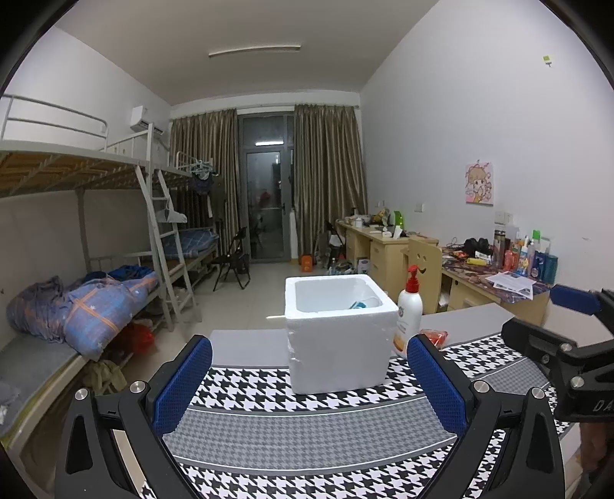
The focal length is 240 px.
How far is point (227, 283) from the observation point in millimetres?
3084

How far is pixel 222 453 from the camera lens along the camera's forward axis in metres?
0.241

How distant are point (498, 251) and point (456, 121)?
44.57 inches

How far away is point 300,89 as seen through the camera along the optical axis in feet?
10.500

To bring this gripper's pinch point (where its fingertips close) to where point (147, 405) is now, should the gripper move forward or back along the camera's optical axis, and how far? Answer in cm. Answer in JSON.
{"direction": "back", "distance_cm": 7.3}

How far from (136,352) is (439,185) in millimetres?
2849

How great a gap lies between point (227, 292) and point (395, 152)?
8.867ft

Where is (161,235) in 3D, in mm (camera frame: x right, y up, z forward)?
(-1109, 237, 1527)

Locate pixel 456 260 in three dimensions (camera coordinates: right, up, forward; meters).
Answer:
(0.855, 0.038, 1.179)

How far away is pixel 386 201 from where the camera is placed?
300.6cm

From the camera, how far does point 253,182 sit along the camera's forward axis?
12.257ft

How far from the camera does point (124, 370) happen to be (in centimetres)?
122.9

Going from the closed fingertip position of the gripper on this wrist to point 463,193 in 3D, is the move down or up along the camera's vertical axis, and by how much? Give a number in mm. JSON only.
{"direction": "up", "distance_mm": 613}

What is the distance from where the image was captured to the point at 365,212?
380.3cm

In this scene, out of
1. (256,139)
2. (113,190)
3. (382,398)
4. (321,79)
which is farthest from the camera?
(256,139)

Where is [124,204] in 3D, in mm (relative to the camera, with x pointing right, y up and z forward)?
(-2299, 789, 2204)

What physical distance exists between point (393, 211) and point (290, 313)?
2.685 meters

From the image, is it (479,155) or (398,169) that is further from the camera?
(398,169)

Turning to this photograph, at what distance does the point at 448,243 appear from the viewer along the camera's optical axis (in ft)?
5.834

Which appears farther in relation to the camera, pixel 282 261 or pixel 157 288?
pixel 282 261

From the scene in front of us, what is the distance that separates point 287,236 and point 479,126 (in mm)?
3330

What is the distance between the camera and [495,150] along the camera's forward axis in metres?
1.052

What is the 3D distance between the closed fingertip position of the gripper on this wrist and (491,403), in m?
0.101

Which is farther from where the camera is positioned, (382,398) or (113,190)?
(113,190)

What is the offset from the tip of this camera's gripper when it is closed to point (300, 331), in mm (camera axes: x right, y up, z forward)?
(-12, -57, 200)

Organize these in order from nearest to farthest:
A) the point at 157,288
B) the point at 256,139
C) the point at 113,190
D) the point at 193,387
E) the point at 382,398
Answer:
the point at 193,387 → the point at 382,398 → the point at 157,288 → the point at 113,190 → the point at 256,139

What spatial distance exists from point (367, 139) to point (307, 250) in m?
2.102
